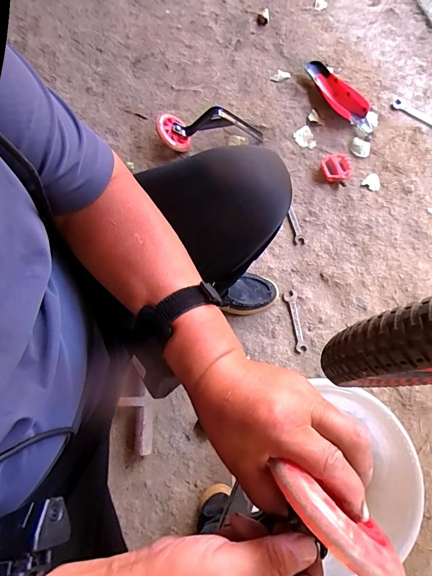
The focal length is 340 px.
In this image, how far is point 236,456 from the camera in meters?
0.253

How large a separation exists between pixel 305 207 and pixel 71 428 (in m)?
0.780

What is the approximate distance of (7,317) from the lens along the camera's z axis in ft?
0.810

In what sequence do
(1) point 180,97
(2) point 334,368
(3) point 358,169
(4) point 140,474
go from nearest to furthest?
1. (2) point 334,368
2. (4) point 140,474
3. (3) point 358,169
4. (1) point 180,97

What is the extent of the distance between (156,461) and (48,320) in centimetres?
59.3

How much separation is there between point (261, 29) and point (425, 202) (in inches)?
30.42

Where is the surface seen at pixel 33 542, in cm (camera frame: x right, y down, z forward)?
(-11.7, 16.4, 23.1)

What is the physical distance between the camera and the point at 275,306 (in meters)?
0.842

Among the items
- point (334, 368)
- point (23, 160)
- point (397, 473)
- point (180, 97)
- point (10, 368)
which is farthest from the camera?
point (180, 97)

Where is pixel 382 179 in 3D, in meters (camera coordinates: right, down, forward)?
(0.453, -0.292, 0.904)

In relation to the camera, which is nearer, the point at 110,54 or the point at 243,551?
the point at 243,551

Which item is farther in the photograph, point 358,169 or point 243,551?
point 358,169

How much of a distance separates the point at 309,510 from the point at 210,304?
0.552ft

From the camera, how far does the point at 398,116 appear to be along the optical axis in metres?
0.951

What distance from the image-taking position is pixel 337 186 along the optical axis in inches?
35.61

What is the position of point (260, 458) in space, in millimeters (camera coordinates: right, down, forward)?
(32, 118, 238)

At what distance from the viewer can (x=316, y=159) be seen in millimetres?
946

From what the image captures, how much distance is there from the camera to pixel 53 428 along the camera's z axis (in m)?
0.293

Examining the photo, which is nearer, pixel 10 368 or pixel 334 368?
pixel 10 368

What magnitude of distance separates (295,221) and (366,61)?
0.577m

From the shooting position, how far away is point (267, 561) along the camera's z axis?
8.59 inches

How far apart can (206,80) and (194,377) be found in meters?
1.058

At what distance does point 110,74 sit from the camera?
1.078m
